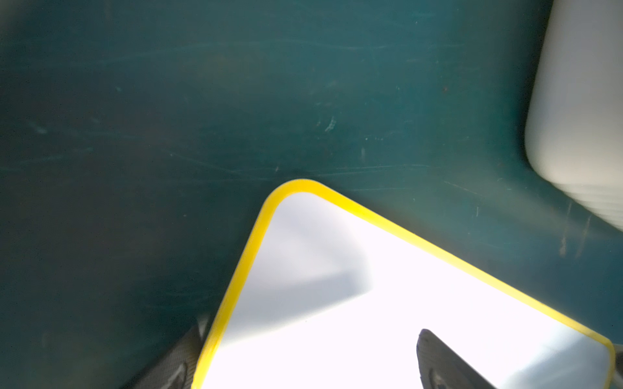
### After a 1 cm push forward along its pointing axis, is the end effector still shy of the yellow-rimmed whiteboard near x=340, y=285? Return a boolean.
true

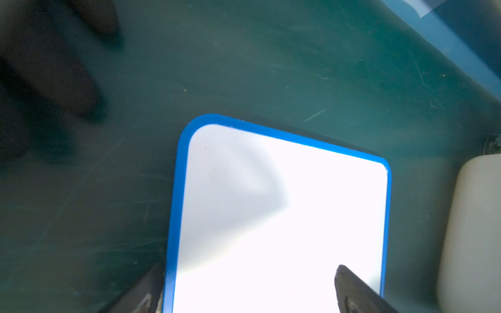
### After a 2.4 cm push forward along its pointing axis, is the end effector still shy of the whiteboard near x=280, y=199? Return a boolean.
true

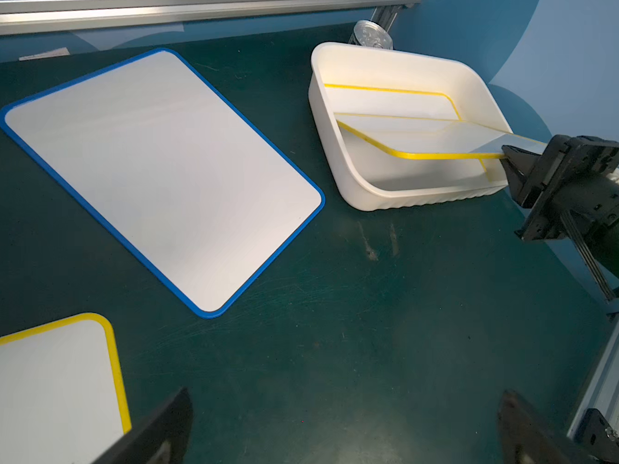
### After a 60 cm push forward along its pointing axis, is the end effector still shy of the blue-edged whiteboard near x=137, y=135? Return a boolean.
false

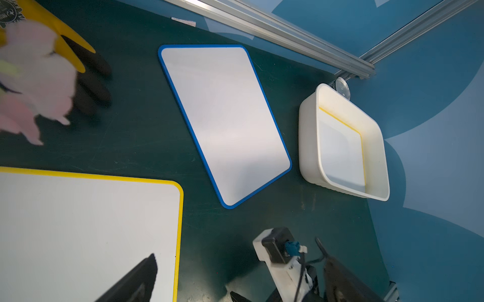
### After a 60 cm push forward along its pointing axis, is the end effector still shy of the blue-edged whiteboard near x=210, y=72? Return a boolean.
false

